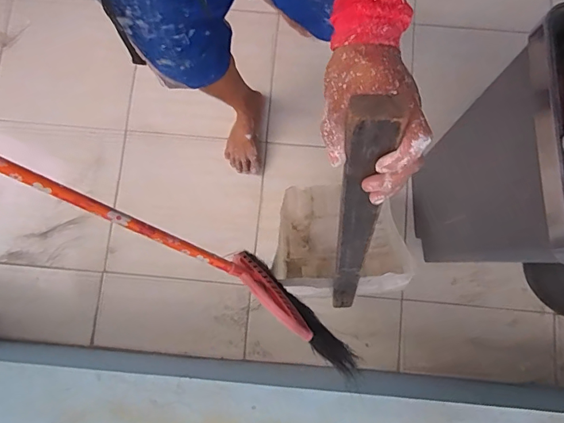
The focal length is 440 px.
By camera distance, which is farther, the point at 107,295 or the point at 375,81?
the point at 107,295

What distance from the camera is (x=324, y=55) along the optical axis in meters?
1.19

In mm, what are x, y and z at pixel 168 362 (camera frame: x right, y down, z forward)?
(-296, 393, 1134)

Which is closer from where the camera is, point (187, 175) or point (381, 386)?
point (381, 386)

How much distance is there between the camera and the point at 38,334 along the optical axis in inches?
43.84

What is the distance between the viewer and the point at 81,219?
1195 millimetres

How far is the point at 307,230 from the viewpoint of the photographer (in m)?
1.08

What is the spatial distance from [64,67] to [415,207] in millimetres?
1066

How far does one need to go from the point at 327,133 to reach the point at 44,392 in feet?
2.81

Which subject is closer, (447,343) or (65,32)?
(447,343)

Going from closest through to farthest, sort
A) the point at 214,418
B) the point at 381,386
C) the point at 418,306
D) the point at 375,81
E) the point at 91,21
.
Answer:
the point at 375,81, the point at 214,418, the point at 381,386, the point at 418,306, the point at 91,21

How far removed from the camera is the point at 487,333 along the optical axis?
111.1 cm

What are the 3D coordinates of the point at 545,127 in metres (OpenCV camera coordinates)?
(0.321, -0.102, 0.530)

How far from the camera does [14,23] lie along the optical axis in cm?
129.1

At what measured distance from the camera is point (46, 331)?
3.682 feet

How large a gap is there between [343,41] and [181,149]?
3.080 feet

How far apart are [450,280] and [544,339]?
0.903ft

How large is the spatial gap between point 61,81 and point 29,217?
0.40 metres

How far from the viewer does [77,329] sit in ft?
3.72

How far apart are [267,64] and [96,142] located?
1.741 feet

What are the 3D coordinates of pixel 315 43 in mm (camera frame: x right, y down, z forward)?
(92, -467, 1208)

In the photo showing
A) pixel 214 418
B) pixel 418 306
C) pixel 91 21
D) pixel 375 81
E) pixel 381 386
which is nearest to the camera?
pixel 375 81

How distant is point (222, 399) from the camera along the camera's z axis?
2.816 feet
